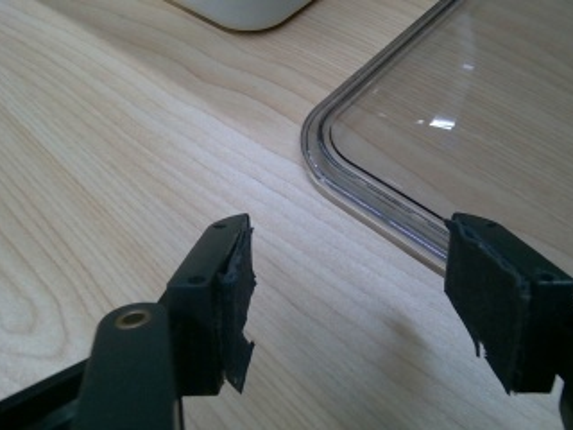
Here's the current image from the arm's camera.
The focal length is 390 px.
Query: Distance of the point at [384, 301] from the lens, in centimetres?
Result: 12.4 cm.
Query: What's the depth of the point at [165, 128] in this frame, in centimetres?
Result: 16.8 cm.
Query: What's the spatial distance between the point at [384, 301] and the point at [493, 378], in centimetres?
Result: 3.8 cm.
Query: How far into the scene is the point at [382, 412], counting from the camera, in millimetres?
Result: 107 mm.
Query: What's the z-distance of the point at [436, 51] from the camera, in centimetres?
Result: 18.9 cm.
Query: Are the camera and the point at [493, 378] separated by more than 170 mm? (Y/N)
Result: N.
